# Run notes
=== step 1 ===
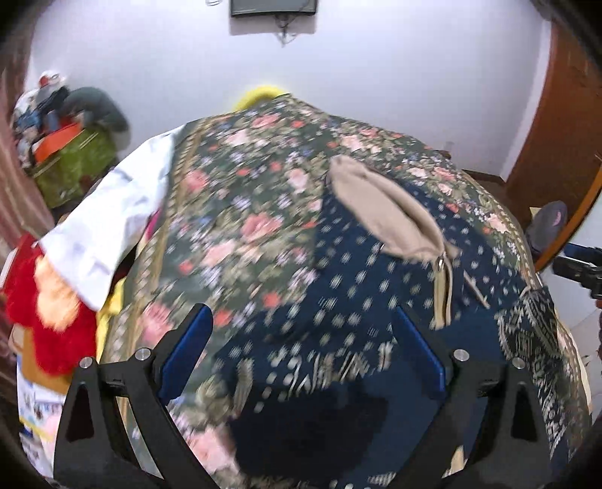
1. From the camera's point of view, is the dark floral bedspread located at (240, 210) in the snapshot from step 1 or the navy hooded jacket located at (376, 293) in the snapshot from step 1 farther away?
the dark floral bedspread
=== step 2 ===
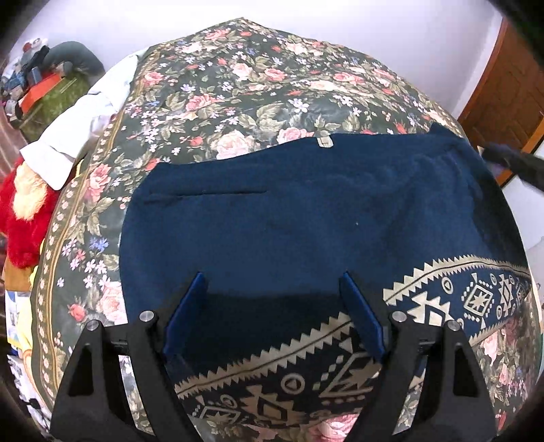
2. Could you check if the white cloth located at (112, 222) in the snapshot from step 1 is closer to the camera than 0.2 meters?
no
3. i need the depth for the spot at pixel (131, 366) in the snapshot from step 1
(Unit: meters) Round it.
approx. 0.06 meters
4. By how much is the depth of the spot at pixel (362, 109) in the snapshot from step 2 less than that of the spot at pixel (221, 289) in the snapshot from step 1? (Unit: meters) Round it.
0.05 meters
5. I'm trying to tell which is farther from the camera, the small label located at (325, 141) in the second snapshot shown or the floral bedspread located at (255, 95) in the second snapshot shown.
the floral bedspread
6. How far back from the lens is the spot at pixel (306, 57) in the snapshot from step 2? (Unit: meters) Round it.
approx. 0.39 meters
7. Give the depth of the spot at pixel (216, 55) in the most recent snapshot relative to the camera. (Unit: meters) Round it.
approx. 0.33 meters
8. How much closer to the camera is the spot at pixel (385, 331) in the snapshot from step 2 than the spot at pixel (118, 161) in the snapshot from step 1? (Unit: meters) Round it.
1.07 meters
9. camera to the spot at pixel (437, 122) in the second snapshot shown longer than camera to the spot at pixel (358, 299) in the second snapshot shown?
yes
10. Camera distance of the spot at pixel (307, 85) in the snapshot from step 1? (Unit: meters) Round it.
approx. 1.03 meters
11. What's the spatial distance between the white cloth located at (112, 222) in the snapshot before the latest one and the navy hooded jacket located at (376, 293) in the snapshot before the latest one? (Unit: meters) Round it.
approx. 0.45 meters
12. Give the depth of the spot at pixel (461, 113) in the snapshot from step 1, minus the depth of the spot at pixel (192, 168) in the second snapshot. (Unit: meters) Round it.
0.96 meters
